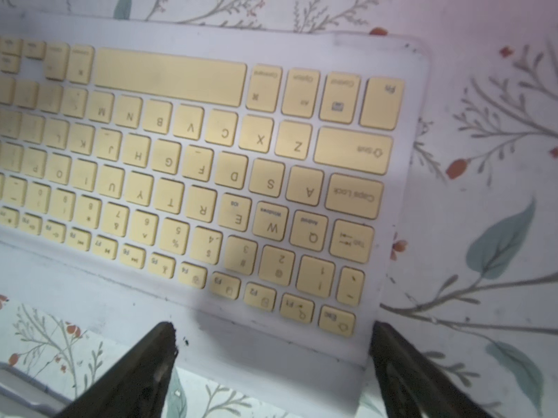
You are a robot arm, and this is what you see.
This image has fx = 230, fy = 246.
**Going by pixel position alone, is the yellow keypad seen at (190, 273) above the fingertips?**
Yes.

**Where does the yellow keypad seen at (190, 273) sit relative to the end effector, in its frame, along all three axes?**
Roughly 4.0 cm to the left, 1.1 cm up and 2.3 cm forward.

